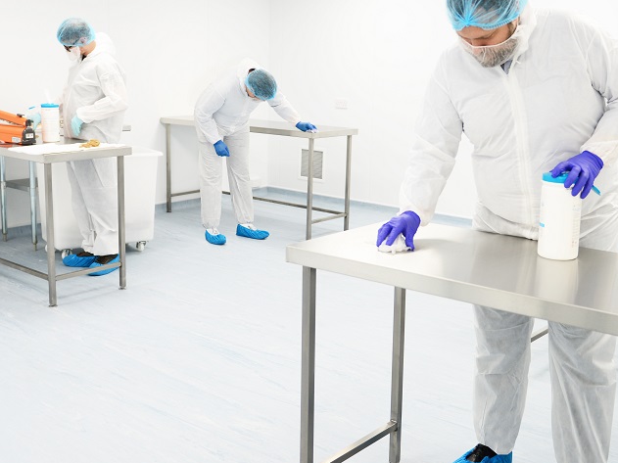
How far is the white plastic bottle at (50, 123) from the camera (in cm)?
382.4
